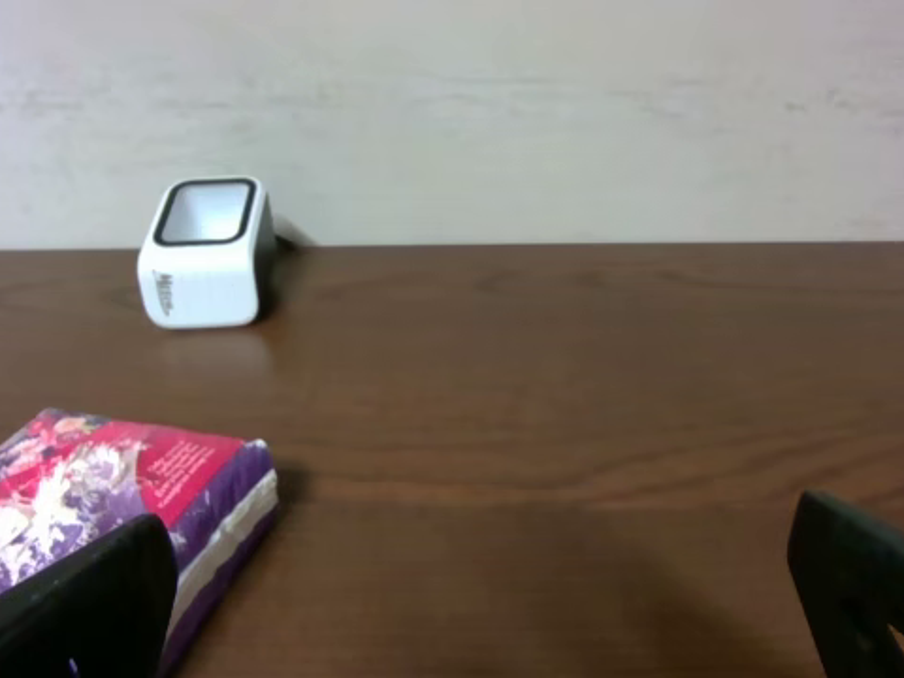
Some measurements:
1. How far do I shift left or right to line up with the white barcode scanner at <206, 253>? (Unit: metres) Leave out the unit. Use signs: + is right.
-0.198
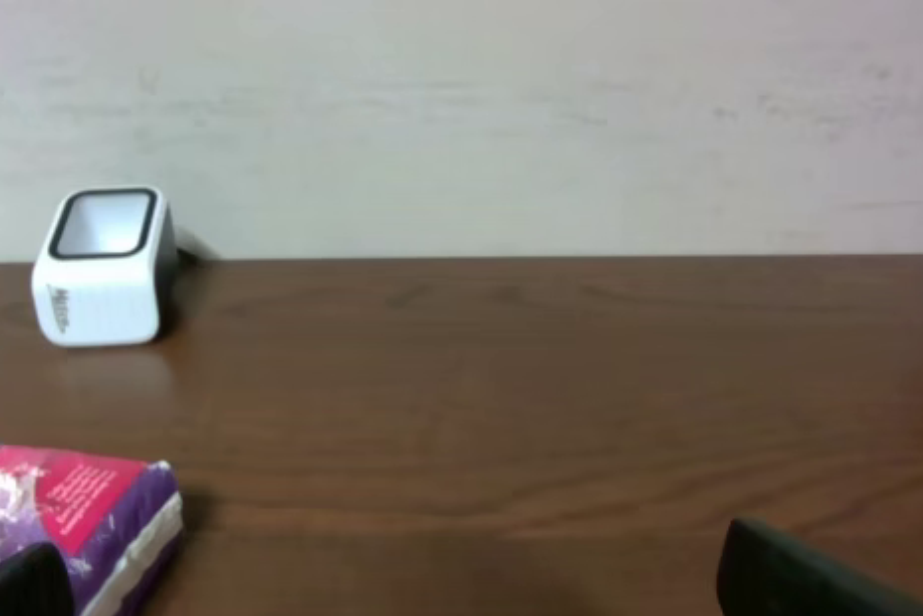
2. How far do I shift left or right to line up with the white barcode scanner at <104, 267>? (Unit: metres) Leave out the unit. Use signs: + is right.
-0.198
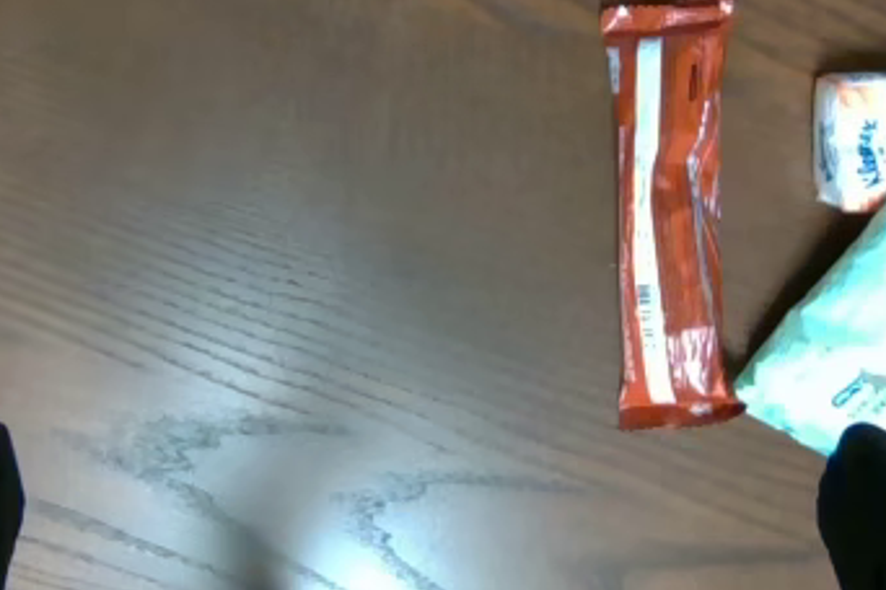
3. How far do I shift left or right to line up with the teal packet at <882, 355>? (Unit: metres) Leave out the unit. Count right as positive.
+0.182
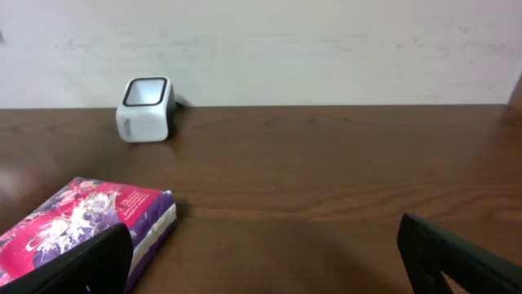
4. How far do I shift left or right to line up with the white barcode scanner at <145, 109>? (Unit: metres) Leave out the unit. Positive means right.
-0.198
